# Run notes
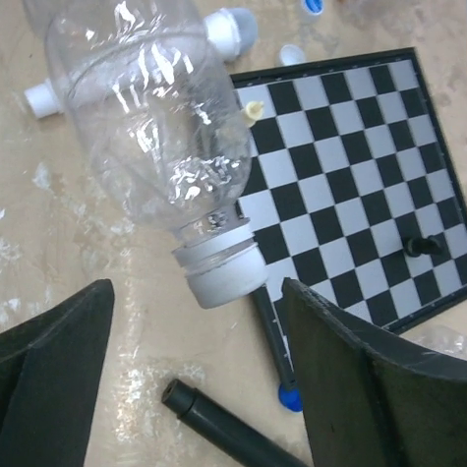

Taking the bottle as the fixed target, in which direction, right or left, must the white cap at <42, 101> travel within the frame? Right
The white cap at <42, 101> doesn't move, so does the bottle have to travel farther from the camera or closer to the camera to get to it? Farther
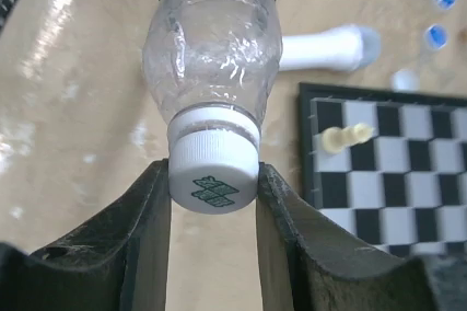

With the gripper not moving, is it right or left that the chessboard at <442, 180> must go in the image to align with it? Left
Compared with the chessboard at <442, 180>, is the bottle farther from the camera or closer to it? Closer
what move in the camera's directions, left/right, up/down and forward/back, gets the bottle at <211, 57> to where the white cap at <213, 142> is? Right by 0.1cm / down by 3.0cm / back by 1.8cm
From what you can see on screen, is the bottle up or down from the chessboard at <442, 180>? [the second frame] Up
